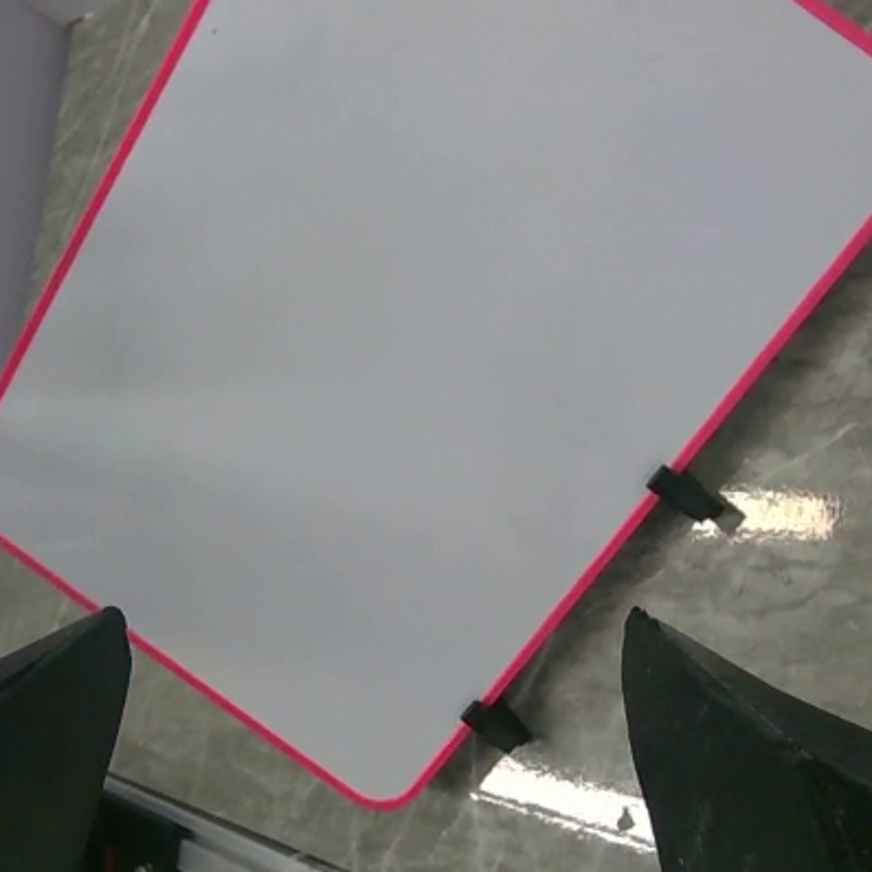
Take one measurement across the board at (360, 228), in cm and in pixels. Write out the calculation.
Real size ≈ 28.8 cm
Opposite edges: (163, 69), (655, 466)
Size in the image = sqrt((655 - 163)^2 + (466 - 69)^2) = 632 px
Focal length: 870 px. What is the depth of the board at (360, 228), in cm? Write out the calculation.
Distance from the camera = focal length * real size / size in the image = 870 * 28.8 / 632 = 39.6 cm
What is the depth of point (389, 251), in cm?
39.3
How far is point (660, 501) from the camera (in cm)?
40.0
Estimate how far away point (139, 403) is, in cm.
42.8
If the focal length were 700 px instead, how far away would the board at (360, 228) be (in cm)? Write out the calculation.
Distance from the camera = focal length * real size / size in the image = 700 * 28.8 / 632 = 31.9 cm
